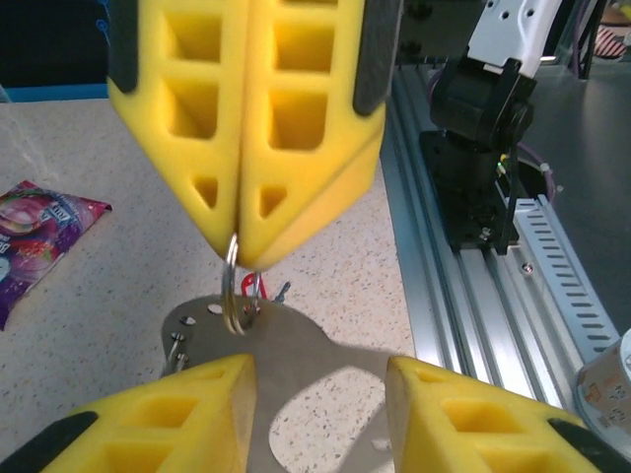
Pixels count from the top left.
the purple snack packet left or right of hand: left
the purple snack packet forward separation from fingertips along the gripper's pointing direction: 30 cm
